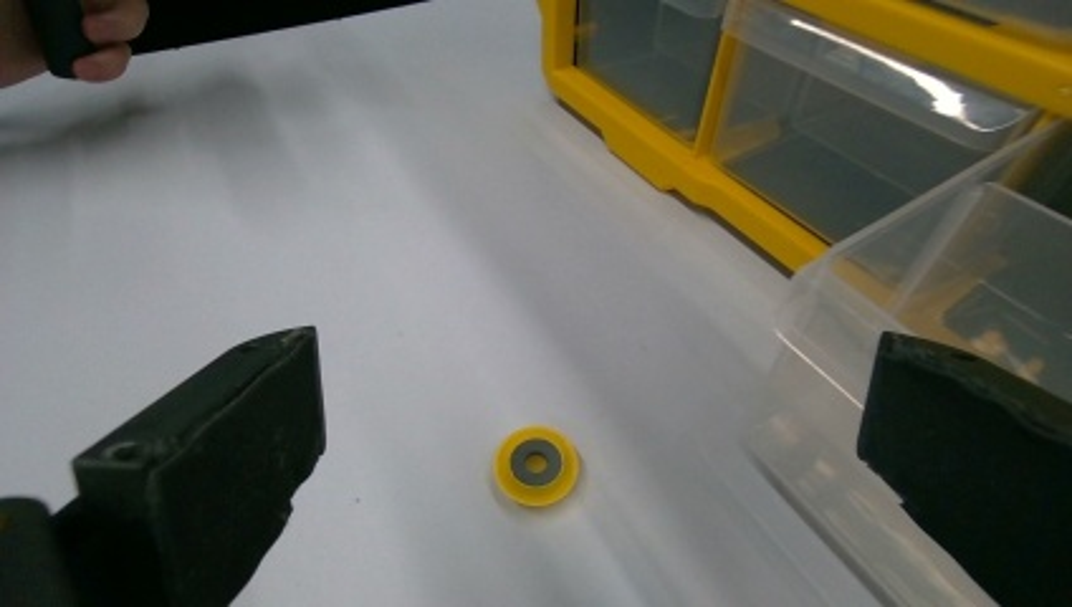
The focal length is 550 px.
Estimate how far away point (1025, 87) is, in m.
0.156
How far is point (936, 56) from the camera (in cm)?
17.1
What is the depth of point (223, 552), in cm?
6.5
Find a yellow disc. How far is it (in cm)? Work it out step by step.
Position in the image: (537, 461)
Opposite edges: (507, 438), (564, 495)
Span in pixels = √((564 − 507)² + (495 − 438)²) = 81 px
Actual span ≈ 2.9 cm
Depth = focal length × actual span / span in pixels = 550 × 2.9 / 81 = 19.7 cm
